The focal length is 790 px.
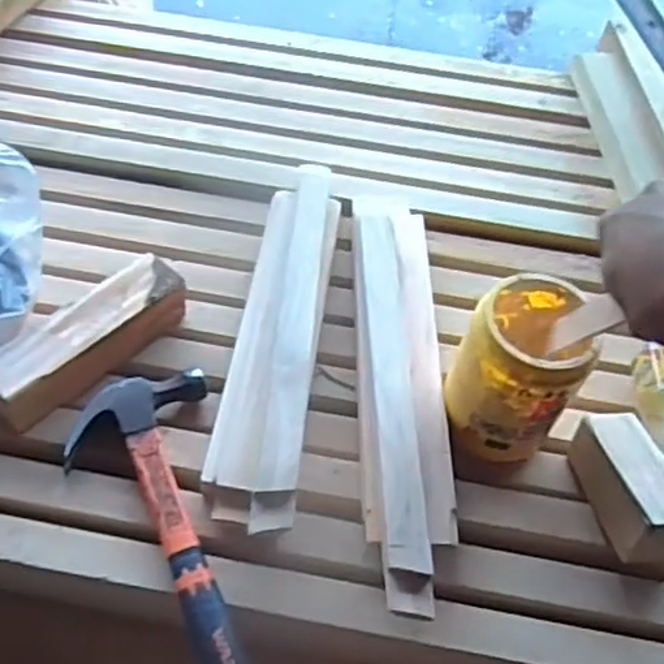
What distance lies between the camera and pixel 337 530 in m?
0.61

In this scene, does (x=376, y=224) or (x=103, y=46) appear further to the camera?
(x=103, y=46)

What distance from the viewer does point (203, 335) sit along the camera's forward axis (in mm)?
719

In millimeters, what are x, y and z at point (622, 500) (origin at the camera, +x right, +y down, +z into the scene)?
(216, 126, 607)

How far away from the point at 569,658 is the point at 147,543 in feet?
1.05

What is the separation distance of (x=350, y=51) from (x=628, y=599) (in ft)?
2.21

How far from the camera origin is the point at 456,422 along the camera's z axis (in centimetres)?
65.5

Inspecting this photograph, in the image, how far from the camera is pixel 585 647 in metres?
0.60

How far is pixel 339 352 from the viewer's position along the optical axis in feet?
2.37

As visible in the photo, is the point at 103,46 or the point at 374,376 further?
the point at 103,46

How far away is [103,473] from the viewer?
2.004 ft

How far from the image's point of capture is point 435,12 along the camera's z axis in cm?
266.6

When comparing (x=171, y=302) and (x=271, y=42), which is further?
(x=271, y=42)

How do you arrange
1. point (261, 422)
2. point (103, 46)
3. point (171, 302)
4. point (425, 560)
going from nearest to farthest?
point (425, 560)
point (261, 422)
point (171, 302)
point (103, 46)

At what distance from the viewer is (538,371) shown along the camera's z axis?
0.57 metres

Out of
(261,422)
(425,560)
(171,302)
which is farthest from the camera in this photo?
(171,302)

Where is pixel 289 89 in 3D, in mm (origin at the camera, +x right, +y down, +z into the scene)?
(-50, -282, 912)

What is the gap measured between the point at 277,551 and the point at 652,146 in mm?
582

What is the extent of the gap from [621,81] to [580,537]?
1.758 ft

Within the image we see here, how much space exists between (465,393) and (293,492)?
0.16 meters

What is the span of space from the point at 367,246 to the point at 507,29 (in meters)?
2.15

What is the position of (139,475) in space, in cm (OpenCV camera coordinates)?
(-14.8, 11.1, 60.1)

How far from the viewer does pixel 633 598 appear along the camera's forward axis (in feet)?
2.00
